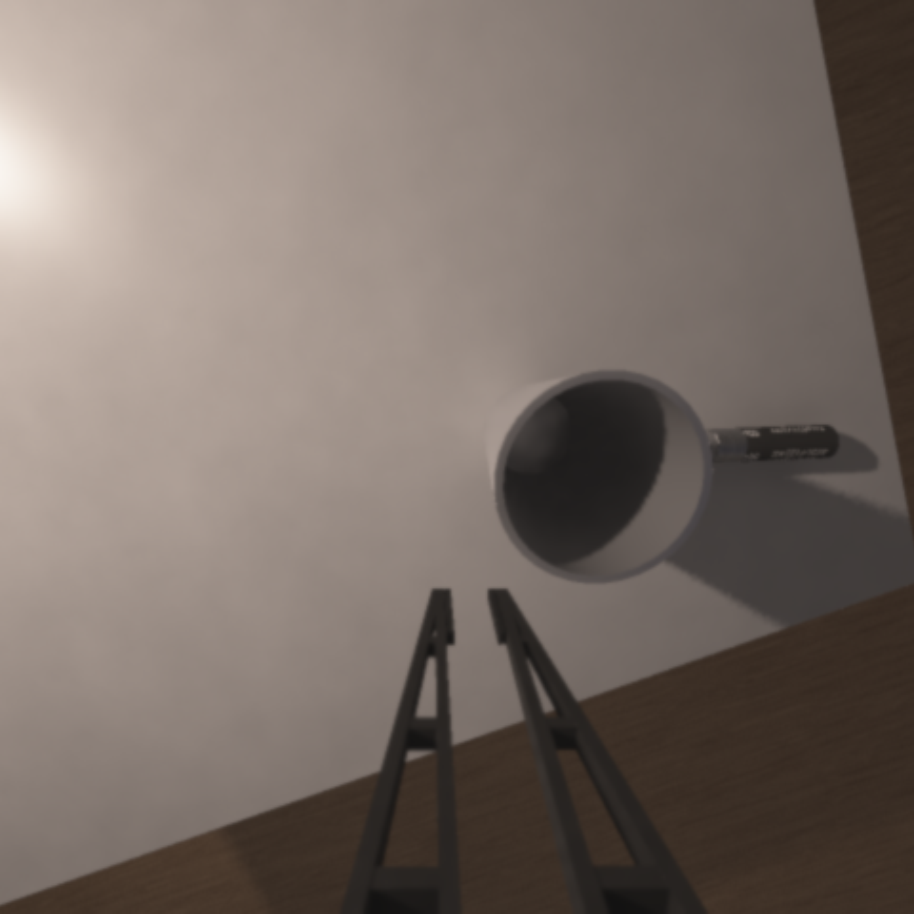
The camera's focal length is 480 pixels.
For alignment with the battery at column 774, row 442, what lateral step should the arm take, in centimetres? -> right: 16.7
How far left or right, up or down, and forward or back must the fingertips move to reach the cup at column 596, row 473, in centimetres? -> right: 6.6; up: 1.8; forward: 8.3
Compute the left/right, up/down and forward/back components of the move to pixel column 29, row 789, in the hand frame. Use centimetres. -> left: 26.4; down: 19.4; forward: 11.4
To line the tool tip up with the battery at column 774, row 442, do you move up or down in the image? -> up
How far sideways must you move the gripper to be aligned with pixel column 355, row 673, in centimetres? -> left: 5.8
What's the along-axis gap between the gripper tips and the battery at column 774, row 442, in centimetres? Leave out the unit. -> 11.0
